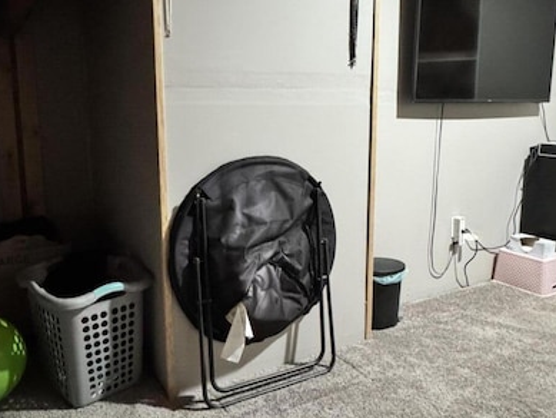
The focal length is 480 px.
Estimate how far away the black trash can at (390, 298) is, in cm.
237.5
